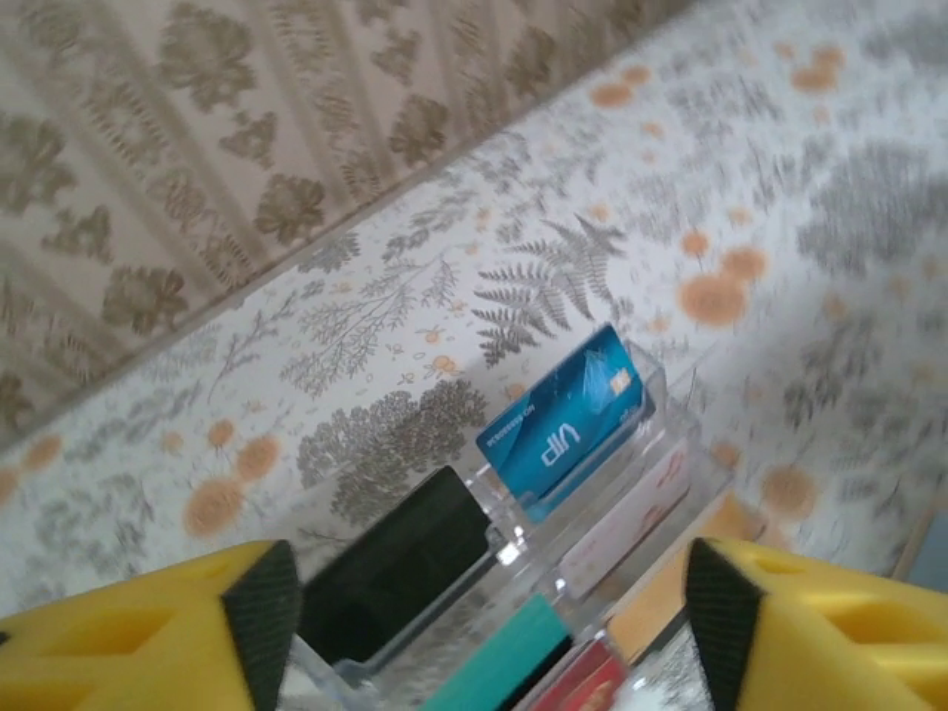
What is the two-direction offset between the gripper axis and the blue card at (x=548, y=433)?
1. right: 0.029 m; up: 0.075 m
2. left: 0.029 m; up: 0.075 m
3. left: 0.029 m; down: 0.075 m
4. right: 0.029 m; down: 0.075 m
4.

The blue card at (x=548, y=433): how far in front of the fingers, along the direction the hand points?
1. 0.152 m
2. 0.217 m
1.

